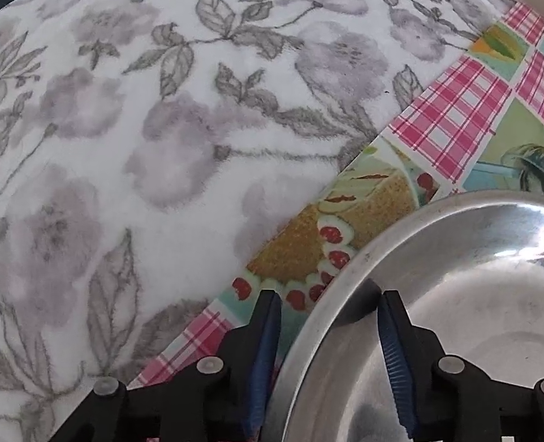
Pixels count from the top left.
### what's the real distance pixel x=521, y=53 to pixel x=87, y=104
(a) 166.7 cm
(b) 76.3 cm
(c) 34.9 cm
c

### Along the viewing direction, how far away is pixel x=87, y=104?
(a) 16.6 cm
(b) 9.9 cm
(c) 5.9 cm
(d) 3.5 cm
a

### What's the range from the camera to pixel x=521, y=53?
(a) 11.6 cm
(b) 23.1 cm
b

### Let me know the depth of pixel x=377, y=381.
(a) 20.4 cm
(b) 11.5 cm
b

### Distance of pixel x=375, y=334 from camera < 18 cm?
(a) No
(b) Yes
b

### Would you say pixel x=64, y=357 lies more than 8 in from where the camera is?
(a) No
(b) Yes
a

